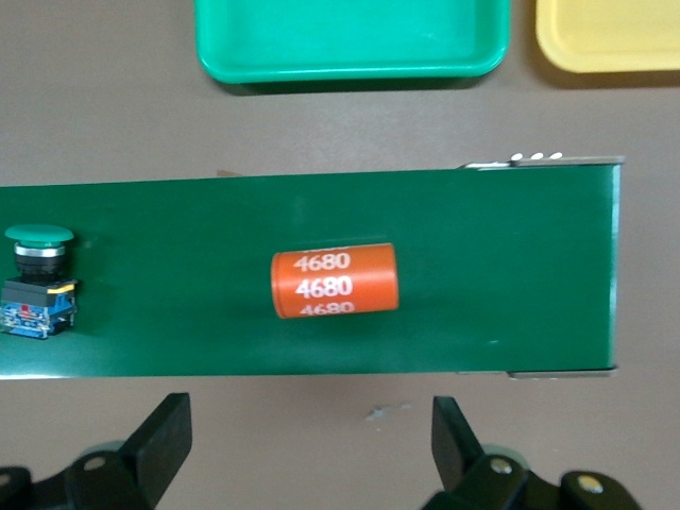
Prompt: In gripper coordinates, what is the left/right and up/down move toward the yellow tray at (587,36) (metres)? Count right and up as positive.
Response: +0.22, +0.22

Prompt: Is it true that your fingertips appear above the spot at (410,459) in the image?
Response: yes

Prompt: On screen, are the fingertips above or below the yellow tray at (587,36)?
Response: below

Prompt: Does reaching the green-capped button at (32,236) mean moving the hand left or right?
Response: left

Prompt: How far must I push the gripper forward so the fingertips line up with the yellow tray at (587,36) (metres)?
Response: 0.20

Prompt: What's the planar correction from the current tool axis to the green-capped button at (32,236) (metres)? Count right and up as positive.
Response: -0.21, +0.06

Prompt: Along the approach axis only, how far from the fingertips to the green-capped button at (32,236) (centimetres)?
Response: 14

